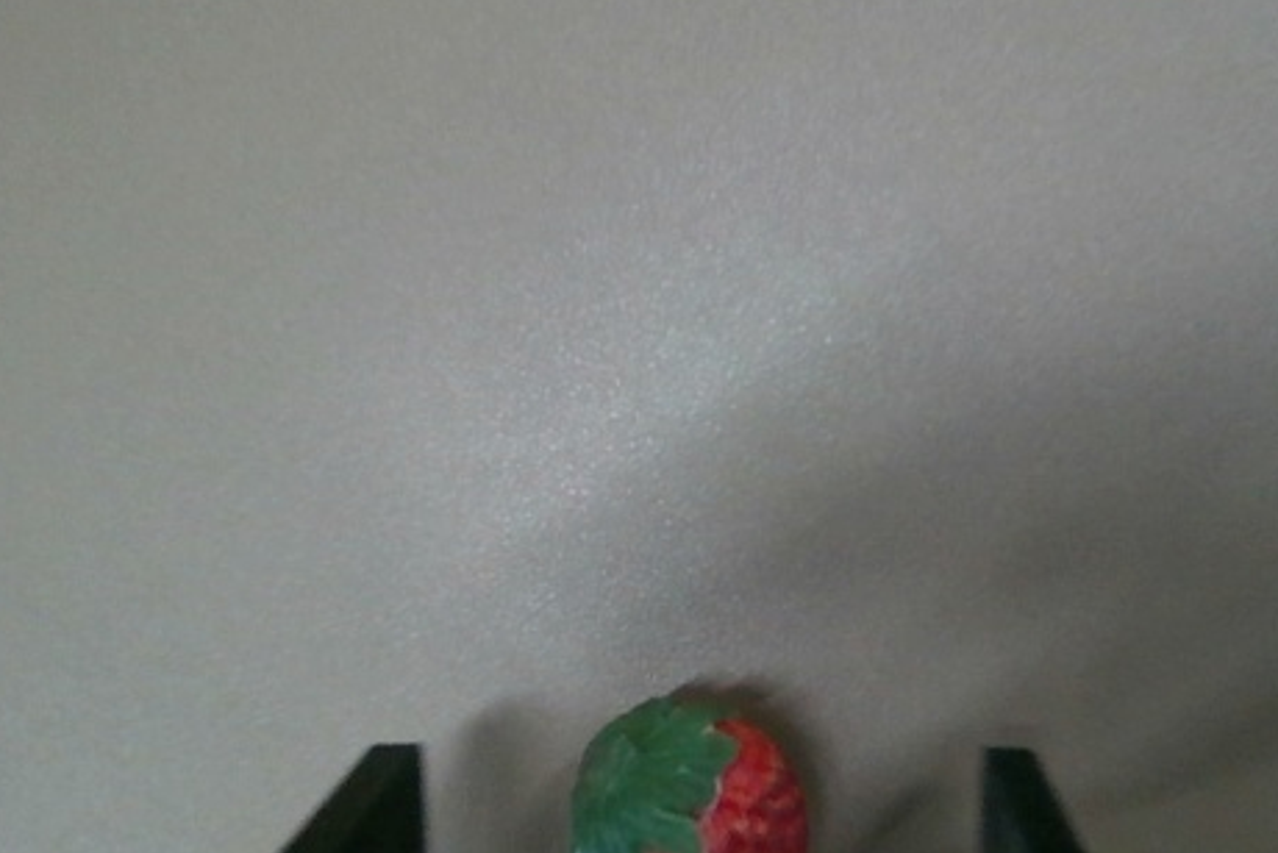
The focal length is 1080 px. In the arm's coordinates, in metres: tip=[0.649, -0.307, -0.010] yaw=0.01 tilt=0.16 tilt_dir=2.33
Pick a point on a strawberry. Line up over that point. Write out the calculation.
Strawberry: at (690, 834)
Where the gripper would land: (702, 783)
Gap right in the image ≈ 0.001 m
Gap up in the image ≈ 0.000 m
Image right, in the arm's axes = (cos(yaw), sin(yaw)) = (cos(0.01), sin(0.01)) = (1.000, 0.010)
Image up, in the arm's axes = (-sin(yaw), cos(yaw)) = (-0.010, 1.000)
Move = gap right × image right + gap up × image up = 0.001 × (1.000, 0.010) + 0.000 × (-0.010, 1.000) = (0.001, 0.000) m
Goal = tip + move = (0.649, -0.307) + (0.001, 0.000) = (0.650, -0.307) m
Length of the move = √(0.001² + 0.000²) = 0.001 m
Lined up to begin with (within 0.02 m)? 0.001 < 0.02, so yes
